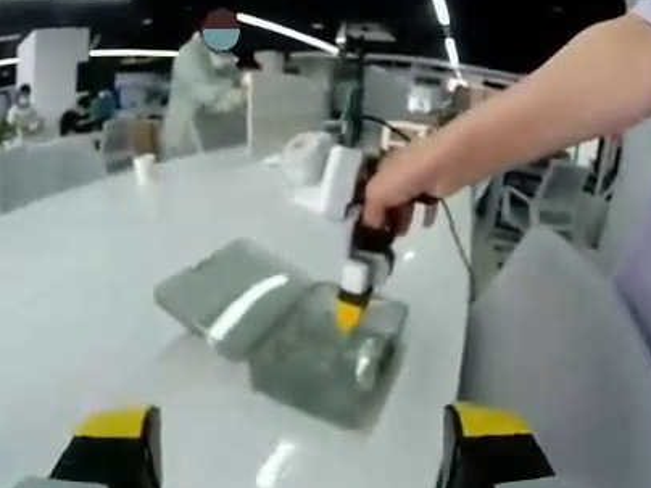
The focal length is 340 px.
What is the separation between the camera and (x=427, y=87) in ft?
16.12

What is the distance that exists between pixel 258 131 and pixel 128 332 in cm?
107.0

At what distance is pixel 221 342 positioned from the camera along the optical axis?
31.2 centimetres

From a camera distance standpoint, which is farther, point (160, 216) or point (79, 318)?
point (160, 216)

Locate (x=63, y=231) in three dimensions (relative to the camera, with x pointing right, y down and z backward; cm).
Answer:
(-59.7, -3.9, -62.0)

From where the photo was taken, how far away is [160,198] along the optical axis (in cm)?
85.7

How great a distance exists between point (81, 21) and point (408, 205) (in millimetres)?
5811

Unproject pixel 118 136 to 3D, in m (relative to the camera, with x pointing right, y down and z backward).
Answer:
(-1.748, -0.960, -2.455)

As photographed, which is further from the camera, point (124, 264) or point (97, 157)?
point (97, 157)

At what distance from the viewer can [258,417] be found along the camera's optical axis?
280 millimetres

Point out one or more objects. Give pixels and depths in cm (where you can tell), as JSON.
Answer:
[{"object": "grey chair", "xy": [556, 356], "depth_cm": 25.7}, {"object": "white table", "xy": [8, 324], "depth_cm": 31.8}, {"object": "cup", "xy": [142, 166], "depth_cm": 97.2}, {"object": "clear plastic box", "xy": [331, 359]}]

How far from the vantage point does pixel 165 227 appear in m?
0.67

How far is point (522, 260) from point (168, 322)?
46.2 centimetres

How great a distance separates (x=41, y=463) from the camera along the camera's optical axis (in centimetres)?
17.3

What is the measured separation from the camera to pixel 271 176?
112.8 cm

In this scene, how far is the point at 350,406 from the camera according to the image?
304 millimetres

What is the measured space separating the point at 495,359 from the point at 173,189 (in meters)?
0.93

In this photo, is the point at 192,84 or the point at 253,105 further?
the point at 192,84
